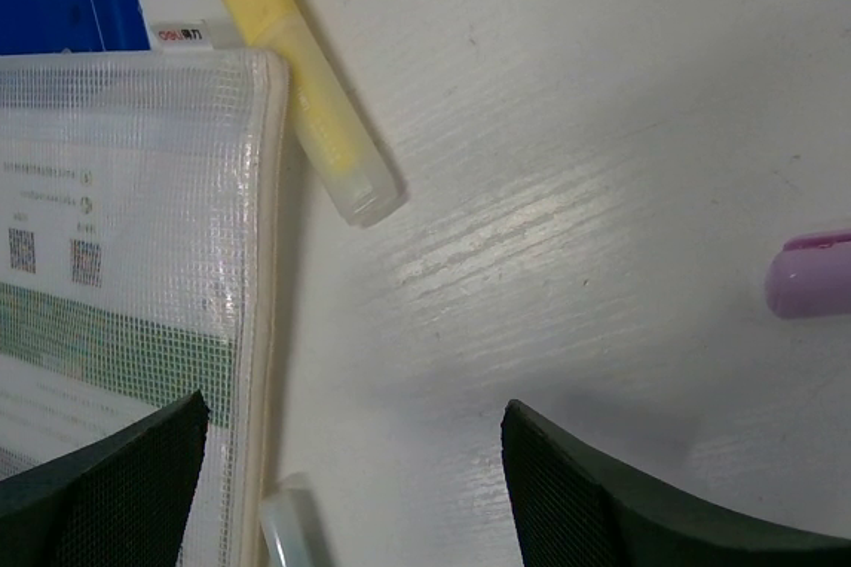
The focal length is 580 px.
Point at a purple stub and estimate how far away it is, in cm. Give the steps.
Position in the image: (810, 275)
Endpoints: (807, 235), (807, 316)
Span in the image = 316 - 235 = 81 px
Physical span: about 2.2 cm
Distance = focal length * physical span / span in the image = 580 * 2.2 / 81 = 15.8 cm
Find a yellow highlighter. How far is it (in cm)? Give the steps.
Position in the image: (348, 162)
Endpoints: (291, 101), (335, 77)
Span in the image = sqrt((335 - 291)^2 + (101 - 77)^2) = 50 px
Physical span: about 1.8 cm
Distance = focal length * physical span / span in the image = 580 * 1.8 / 50 = 20.9 cm
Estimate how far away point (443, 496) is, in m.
0.213
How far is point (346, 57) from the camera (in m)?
0.212
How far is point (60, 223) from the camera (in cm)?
26.4
